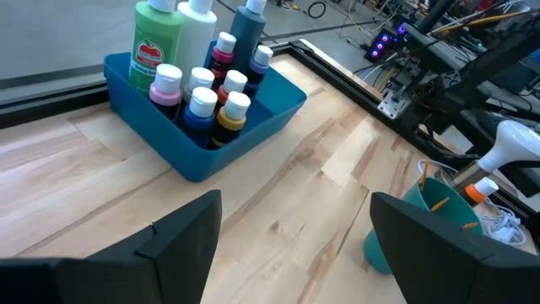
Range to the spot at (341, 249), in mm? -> Approx. 358 millimetres.
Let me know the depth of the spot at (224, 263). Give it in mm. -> Approx. 281 millimetres.
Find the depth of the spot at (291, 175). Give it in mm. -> Approx. 417 millimetres.
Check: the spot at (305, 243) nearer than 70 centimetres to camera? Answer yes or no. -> Yes.
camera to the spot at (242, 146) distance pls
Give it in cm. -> Approx. 35.8 centimetres.
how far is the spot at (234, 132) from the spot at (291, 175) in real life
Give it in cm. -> Approx. 12.8 centimetres.
